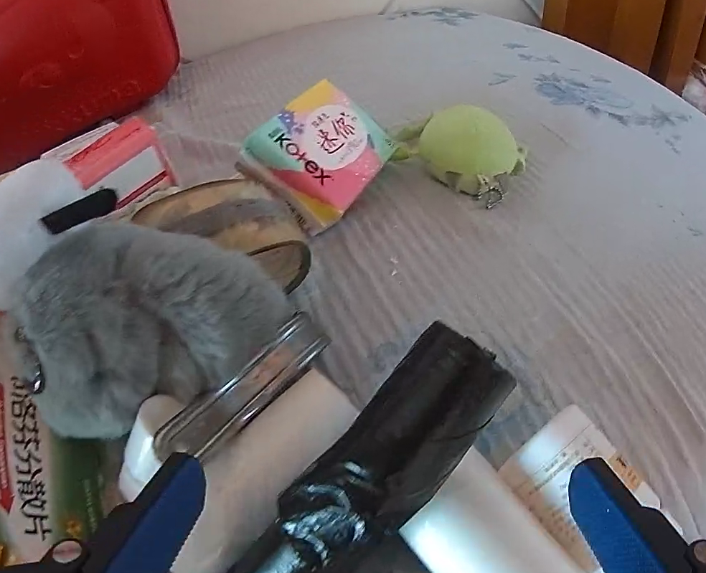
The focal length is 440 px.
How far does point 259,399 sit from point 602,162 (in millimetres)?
325

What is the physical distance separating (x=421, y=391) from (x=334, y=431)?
2.17 inches

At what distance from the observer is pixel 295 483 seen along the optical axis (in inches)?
5.14

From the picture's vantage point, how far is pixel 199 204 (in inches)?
8.55

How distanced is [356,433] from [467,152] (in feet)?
0.718

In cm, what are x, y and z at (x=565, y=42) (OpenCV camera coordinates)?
(28.9, -35.6, 50.2)

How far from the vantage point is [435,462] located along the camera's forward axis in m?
0.119

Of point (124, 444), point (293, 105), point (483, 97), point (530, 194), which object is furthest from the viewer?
point (483, 97)

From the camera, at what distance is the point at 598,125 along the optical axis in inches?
14.03

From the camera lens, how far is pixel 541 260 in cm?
25.8

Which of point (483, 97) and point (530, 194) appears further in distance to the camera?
point (483, 97)

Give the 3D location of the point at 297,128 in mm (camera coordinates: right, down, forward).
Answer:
(-35, -98, 257)

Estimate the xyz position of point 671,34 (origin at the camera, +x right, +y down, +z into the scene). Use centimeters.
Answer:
(59.5, -51.4, 57.7)

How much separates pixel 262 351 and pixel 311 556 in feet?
0.283

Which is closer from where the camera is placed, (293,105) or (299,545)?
(299,545)

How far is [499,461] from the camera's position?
0.611ft

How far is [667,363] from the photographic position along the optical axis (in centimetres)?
20.3

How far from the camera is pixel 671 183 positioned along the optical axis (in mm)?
298

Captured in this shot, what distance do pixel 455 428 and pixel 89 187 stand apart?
0.242 m

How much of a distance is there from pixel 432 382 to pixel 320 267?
0.160 m

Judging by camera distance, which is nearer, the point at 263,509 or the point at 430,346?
the point at 430,346

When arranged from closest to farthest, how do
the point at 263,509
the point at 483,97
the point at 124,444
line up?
the point at 263,509 < the point at 124,444 < the point at 483,97

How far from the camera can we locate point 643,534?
2.52 inches
